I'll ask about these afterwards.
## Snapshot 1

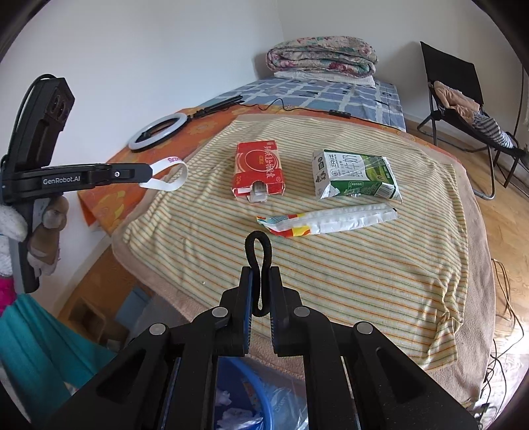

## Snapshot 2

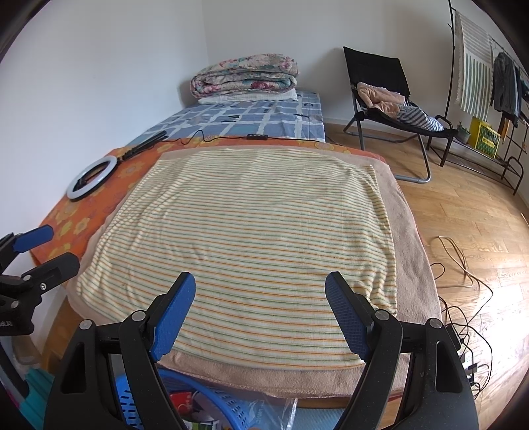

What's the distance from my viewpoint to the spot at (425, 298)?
0.215 m.
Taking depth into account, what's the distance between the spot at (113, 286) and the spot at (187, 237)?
0.160 m.
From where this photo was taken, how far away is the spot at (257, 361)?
0.188 m.
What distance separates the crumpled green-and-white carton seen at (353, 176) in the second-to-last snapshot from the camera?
0.260 m.
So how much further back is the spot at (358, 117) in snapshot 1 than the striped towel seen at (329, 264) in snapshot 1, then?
0.289 m.
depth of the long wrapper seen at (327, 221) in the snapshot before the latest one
0.245 m.
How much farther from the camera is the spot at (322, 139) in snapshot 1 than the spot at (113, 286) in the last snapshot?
0.136 m.
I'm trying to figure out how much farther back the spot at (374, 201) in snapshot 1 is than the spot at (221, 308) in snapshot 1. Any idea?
0.193 m.
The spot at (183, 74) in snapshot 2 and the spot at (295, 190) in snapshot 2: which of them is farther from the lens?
The spot at (183, 74) in snapshot 2.
